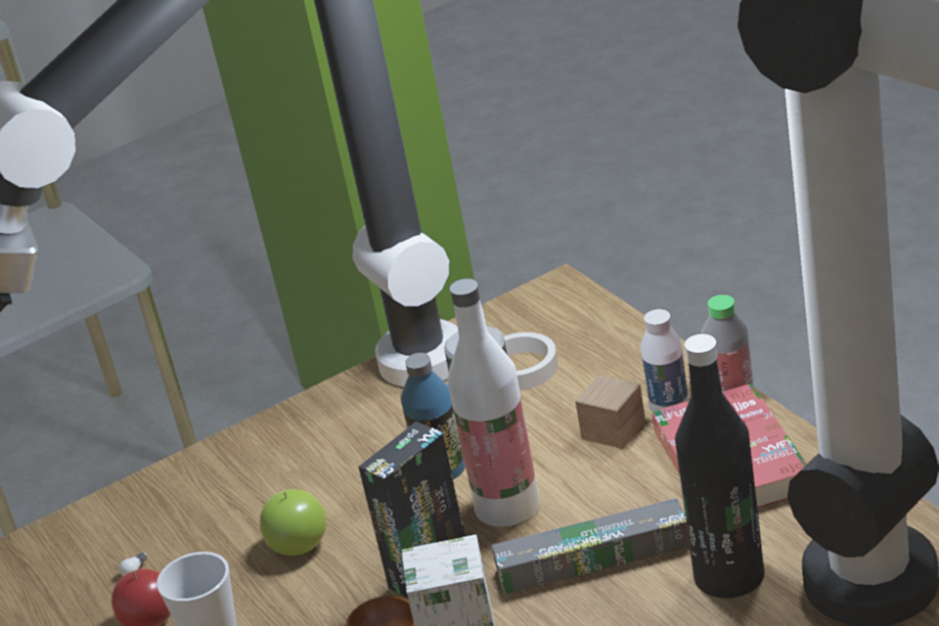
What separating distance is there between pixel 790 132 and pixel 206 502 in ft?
3.07

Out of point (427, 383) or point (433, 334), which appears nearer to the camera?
point (427, 383)

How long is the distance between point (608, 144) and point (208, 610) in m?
2.74

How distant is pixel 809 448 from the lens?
2234mm

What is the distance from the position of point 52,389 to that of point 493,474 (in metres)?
2.17

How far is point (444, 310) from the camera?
3491mm

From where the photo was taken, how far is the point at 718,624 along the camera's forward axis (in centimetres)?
201.6

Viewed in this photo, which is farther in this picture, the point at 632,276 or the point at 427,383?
the point at 632,276

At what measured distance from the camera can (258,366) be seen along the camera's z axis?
160.57 inches

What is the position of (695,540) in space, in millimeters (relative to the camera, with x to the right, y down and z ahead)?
(235, 236, 2023)

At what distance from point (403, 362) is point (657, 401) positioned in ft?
1.11

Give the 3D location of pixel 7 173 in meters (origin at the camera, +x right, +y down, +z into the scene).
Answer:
(-0.474, -0.143, 1.997)

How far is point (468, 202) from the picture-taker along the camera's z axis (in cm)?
450.9

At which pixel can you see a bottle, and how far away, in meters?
(717, 482), 1.963 meters

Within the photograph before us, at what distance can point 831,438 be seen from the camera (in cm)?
189.4

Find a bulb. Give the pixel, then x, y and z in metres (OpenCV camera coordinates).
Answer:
(132, 563), at (-0.387, 0.288, 2.235)

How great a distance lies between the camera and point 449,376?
6.999 ft

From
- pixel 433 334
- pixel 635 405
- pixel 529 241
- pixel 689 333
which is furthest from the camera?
pixel 529 241

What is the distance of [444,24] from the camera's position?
5.36 meters
